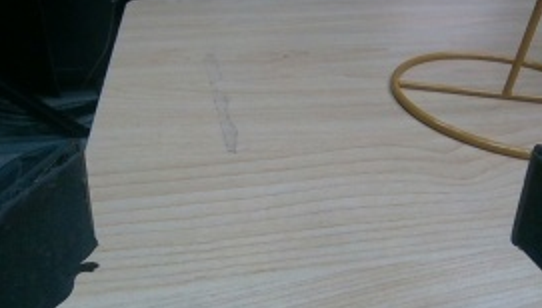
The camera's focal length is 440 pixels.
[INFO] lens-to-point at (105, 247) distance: 18.2 cm.
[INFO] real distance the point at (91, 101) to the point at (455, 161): 147.5 cm.
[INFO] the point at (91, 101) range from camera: 150.8 cm.
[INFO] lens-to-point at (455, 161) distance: 24.3 cm.
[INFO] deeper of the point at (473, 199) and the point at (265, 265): The point at (473, 199).
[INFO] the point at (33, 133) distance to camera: 133.5 cm.
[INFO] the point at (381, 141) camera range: 25.9 cm.
